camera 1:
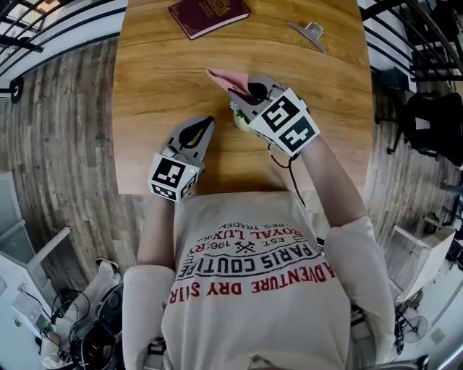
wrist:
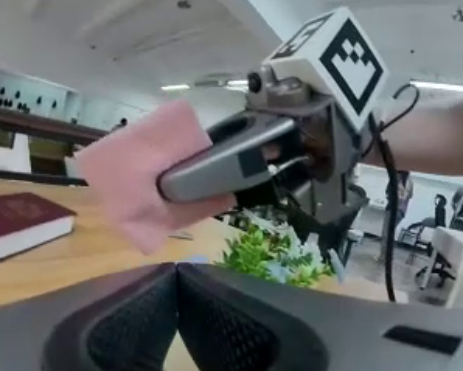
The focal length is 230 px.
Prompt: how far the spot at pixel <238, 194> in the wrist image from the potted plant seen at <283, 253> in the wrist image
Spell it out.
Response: Seventy-three millimetres.

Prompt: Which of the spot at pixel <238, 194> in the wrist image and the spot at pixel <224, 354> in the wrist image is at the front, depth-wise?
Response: The spot at pixel <224, 354> in the wrist image.

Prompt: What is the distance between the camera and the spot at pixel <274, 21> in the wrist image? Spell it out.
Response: One thousand seven hundred nineteen millimetres.

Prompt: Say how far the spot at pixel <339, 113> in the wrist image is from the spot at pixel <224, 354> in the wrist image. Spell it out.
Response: One hundred forty-seven millimetres.

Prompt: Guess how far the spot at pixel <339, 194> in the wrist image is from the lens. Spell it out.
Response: Two hundred two millimetres.

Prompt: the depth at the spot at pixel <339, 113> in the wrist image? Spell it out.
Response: One hundred fifty millimetres.

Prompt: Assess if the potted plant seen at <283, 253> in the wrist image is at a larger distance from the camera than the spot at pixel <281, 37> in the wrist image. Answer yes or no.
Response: No.

